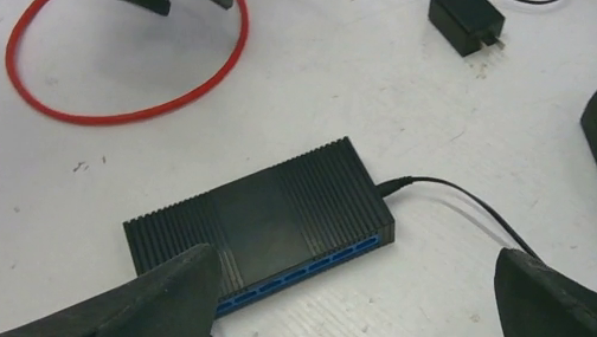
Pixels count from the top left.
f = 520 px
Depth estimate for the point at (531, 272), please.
4.4 in
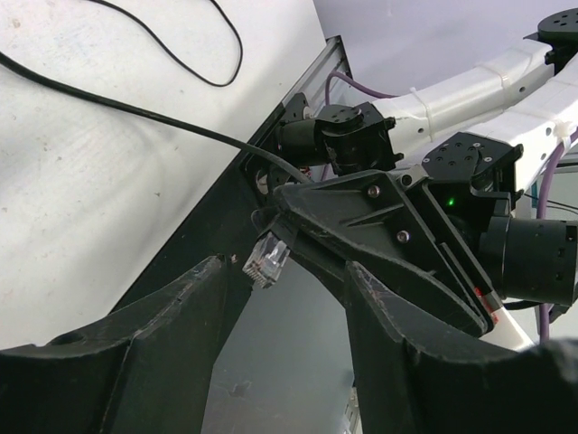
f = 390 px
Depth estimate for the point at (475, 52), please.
25.1 in
